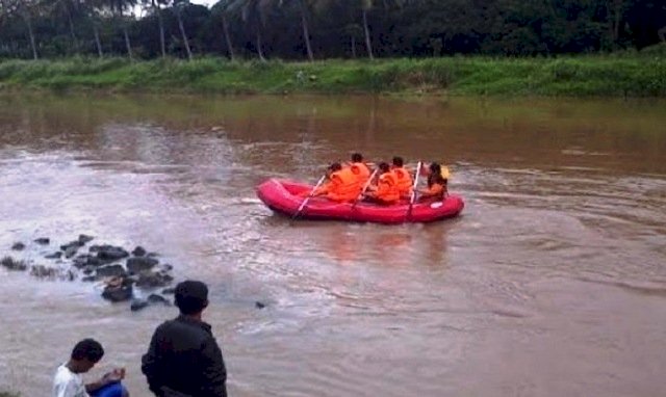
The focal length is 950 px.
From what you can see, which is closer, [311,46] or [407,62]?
[407,62]

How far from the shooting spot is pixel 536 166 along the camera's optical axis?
65.4ft

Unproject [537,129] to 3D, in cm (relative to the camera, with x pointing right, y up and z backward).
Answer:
(561, 190, -2619)

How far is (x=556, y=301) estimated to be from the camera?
1062 centimetres

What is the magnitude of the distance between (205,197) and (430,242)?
517 cm

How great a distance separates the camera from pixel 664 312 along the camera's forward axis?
10180 mm

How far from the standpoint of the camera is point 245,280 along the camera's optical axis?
1160cm

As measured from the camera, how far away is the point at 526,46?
4316cm

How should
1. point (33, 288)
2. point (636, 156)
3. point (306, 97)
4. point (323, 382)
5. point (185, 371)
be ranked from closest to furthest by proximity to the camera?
point (185, 371)
point (323, 382)
point (33, 288)
point (636, 156)
point (306, 97)

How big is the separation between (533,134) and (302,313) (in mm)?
16053

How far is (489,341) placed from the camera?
9391 mm

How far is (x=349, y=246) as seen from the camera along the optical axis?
13.4 meters

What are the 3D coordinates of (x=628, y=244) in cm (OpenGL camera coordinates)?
(404, -63, -1307)

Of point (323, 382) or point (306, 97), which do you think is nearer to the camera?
point (323, 382)

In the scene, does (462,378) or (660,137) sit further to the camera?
(660,137)

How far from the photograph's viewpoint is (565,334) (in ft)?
31.3

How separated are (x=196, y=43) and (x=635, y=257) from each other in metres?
46.0

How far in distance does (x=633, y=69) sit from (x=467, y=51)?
10952mm

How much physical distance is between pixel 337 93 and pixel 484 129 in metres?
15.5

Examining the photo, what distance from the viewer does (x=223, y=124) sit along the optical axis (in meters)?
30.3

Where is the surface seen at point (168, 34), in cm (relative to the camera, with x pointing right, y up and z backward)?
(-984, 978, -5694)

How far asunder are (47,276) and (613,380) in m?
6.92

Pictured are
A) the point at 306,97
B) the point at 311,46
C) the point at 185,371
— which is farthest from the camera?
the point at 311,46
